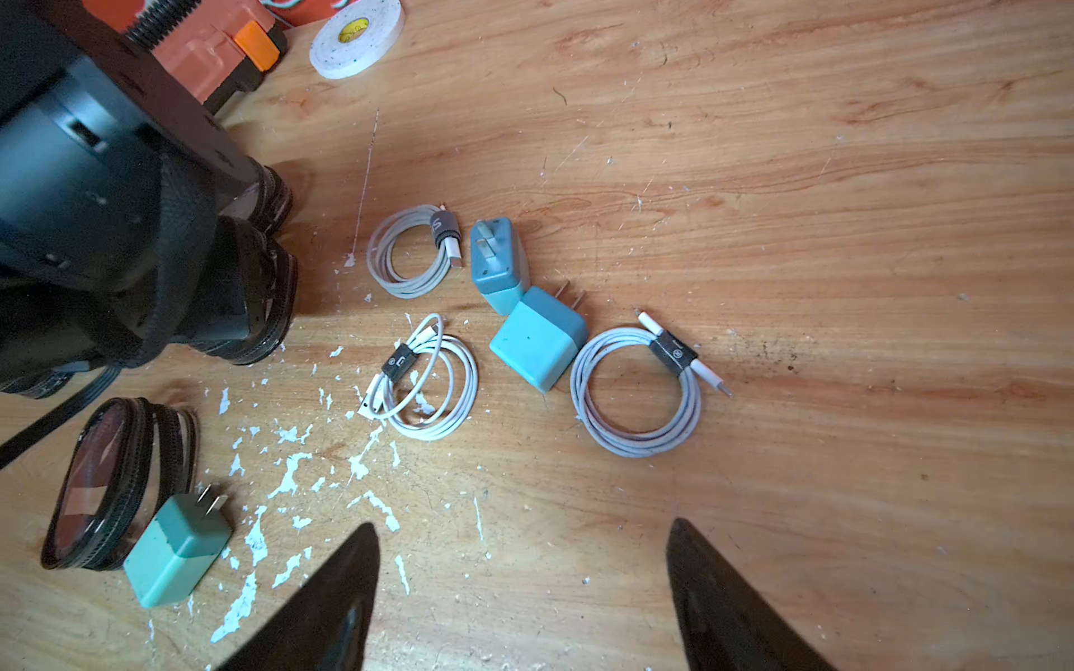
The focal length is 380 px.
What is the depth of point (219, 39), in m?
0.439
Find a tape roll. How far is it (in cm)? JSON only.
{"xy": [356, 38], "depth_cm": 44.1}
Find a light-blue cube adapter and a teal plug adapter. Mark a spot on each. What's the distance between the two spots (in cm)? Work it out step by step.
Light-blue cube adapter: pixel (180, 543), depth ≈ 22.4 cm
Teal plug adapter: pixel (538, 341), depth ≈ 21.2 cm
Gap in the image plane ≈ 24.2 cm
Depth gap = 22.4 - 21.2 = 1.2 cm
Distance = √(gap in the image plane² + depth gap²) = √(24.2² + 1.2²) = 24.2 cm
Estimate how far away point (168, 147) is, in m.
0.144
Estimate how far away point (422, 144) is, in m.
0.349
